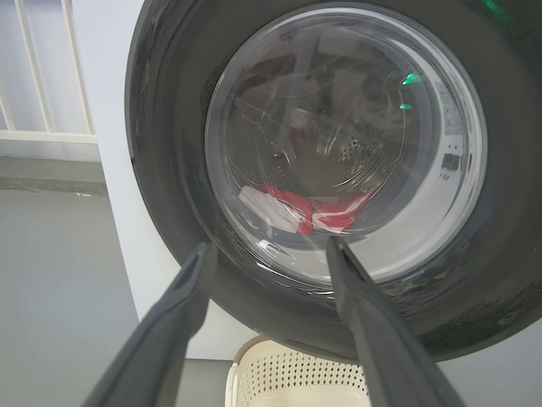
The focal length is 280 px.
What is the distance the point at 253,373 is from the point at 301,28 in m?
0.49

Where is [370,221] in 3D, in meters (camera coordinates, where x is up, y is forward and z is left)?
(-0.027, 0.405, -0.146)

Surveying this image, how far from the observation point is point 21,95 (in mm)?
1017

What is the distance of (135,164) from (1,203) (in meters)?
1.11

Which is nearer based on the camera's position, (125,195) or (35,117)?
(125,195)

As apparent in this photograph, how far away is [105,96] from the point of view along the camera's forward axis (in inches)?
12.03

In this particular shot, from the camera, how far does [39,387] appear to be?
47.7 cm

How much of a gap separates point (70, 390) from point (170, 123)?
509mm

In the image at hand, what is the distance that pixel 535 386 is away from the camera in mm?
511

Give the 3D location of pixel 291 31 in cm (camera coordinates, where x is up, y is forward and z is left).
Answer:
(18.6, 29.2, -2.2)

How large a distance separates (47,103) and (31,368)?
3.137ft

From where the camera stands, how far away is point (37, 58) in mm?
945

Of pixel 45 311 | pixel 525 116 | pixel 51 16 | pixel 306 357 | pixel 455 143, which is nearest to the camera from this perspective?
pixel 525 116

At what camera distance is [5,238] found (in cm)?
84.3

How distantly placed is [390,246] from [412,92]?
0.22 meters

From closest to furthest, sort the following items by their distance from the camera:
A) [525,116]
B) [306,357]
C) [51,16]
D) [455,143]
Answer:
[525,116] → [455,143] → [306,357] → [51,16]

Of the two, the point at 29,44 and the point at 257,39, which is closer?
the point at 257,39

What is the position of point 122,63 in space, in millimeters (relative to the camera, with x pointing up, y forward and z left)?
(150, 291, 160)

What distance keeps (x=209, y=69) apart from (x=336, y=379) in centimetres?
53.6

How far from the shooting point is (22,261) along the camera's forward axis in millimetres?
760

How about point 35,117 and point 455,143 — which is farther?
point 35,117

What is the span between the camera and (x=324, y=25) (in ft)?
0.95

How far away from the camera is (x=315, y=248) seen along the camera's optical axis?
403mm
